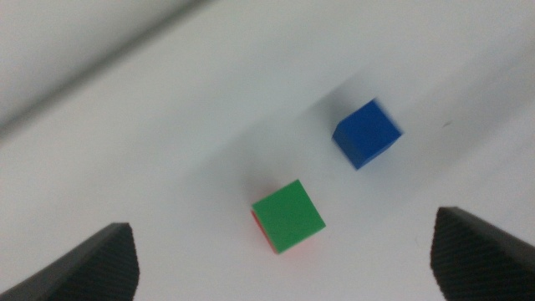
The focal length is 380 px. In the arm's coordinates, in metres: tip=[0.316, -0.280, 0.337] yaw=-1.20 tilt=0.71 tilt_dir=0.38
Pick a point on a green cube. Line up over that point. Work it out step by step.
Green cube: pixel (288, 216)
Spot straight below the gripper: (282, 268)
Gap right in the image: about 0.008 m
Gap up in the image: about 0.042 m
Image right, in the arm's axes = (cos(yaw), sin(yaw)) = (cos(-1.20), sin(-1.20)) = (0.362, -0.932)
Image up, in the arm's axes = (-sin(yaw), cos(yaw)) = (0.932, 0.362)
Move = gap right * image right + gap up * image up = 0.008 * (0.362, -0.932) + 0.042 * (0.932, 0.362) = (0.042, 0.008) m
Target = tip + move = (0.316, -0.280) + (0.042, 0.008) = (0.358, -0.272) m
Distance to move = sqrt(0.042^2 + 0.008^2) = 0.043 m
Lined up to begin with (within 0.02 m)? 0.043 >= 0.02, so no
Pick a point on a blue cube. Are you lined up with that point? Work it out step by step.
Blue cube: pixel (367, 135)
Spot straight below the gripper: (282, 268)
Gap right in the image: about 0.100 m
Gap up in the image: about 0.135 m
Image right, in the arm's axes = (cos(yaw), sin(yaw)) = (cos(-1.20), sin(-1.20)) = (0.362, -0.932)
Image up, in the arm's axes = (-sin(yaw), cos(yaw)) = (0.932, 0.362)
Move = gap right * image right + gap up * image up = 0.100 * (0.362, -0.932) + 0.135 * (0.932, 0.362) = (0.162, -0.044) m
Target = tip + move = (0.316, -0.280) + (0.162, -0.044) = (0.478, -0.324) m
Distance to move = sqrt(0.162^2 + (-0.044)^2) = 0.168 m
Lined up (within 0.02 m)? 0.168 >= 0.02, so no
